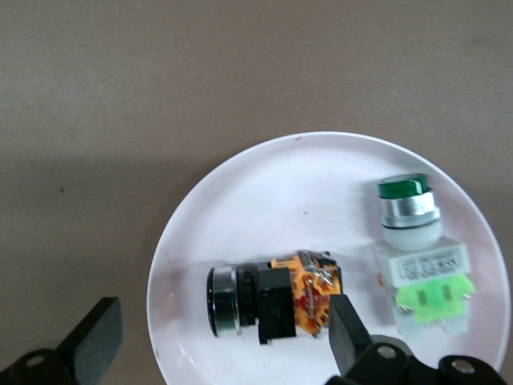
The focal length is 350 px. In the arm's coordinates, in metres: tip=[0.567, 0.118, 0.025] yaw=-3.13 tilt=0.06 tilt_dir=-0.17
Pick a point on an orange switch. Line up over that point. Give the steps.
Orange switch: at (268, 298)
Where the gripper would land: (229, 296)
Offset right in the image ~ 0.019 m
Offset up in the image ~ 0.000 m
Image right, in the arm's axes = (cos(yaw), sin(yaw)) = (cos(-3.13), sin(-3.13)) = (-1.000, -0.012)
Image up, in the arm's axes = (-sin(yaw), cos(yaw)) = (0.012, -1.000)
Move = offset right * image right + offset up * image up = 0.019 * (-1.000, -0.012) + 0.000 * (0.012, -1.000) = (-0.019, 0.000) m
Goal = tip + move = (0.567, 0.118) + (-0.019, 0.000) = (0.548, 0.118) m
Distance to move = sqrt((-0.019)**2 + 0.000**2) = 0.019 m
Lined up before moving (within 0.02 m)? 0.019 < 0.02, so yes
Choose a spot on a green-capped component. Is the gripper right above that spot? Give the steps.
Green-capped component: at (410, 244)
Where the gripper would land: (229, 296)
Offset right in the image ~ 0.087 m
Offset up in the image ~ 0.025 m
Image right, in the arm's axes = (cos(yaw), sin(yaw)) = (cos(-3.13), sin(-3.13)) = (-1.000, -0.012)
Image up, in the arm's axes = (-sin(yaw), cos(yaw)) = (0.012, -1.000)
Move = offset right * image right + offset up * image up = 0.087 * (-1.000, -0.012) + 0.025 * (0.012, -1.000) = (-0.087, -0.026) m
Goal = tip + move = (0.567, 0.118) + (-0.087, -0.026) = (0.480, 0.092) m
Distance to move = sqrt((-0.087)**2 + (-0.026)**2) = 0.091 m
Lined up (within 0.02 m)? 0.091 >= 0.02, so no
